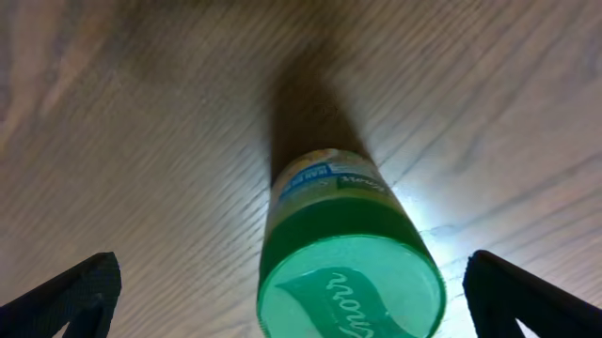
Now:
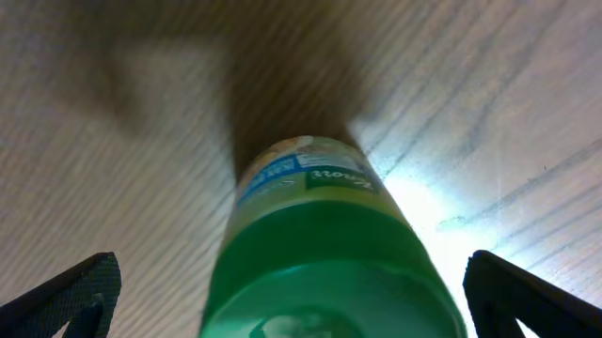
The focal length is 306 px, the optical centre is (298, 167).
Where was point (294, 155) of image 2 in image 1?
[326, 163]
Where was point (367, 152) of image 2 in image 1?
[379, 165]
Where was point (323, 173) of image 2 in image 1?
[349, 178]
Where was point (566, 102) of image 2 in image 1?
[542, 137]
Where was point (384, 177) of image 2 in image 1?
[392, 186]
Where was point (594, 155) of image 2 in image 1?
[564, 181]
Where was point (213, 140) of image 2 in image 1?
[256, 146]
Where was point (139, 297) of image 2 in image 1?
[176, 273]
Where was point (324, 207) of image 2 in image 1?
[352, 202]
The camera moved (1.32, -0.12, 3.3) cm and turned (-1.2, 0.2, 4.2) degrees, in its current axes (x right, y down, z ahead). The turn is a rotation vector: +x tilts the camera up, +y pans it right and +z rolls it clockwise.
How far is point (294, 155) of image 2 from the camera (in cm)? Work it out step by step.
Match in image 1: (326, 163)
Lens distortion: small
With the camera's turn undone = (326, 163) rotated by (1.2, -0.2, -4.2) degrees = (324, 155)
Parallax in x = 324 - 294 = 30 px
Pixels from centre = 324 - 298 = 26 px
Depth = (focal length * move right - pixels from centre * move ahead) / parallax = (306 * 1.32 - 26 * 3.3) / 30 = (403.92 - 85.8) / 30 = 318.12 / 30 = 10.6 cm
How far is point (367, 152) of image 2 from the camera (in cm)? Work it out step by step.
Match in image 1: (379, 165)
Lens distortion: small
With the camera's turn undone = (379, 165) rotated by (1.2, -0.2, -4.2) degrees = (377, 153)
Parallax in x = 377 - 367 = 10 px
Pixels from centre = 377 - 298 = 79 px
Depth = (focal length * move right - pixels from centre * move ahead) / parallax = (306 * 1.32 - 79 * 3.3) / 10 = (403.92 - 260.7) / 10 = 143.22 / 10 = 14.3 cm
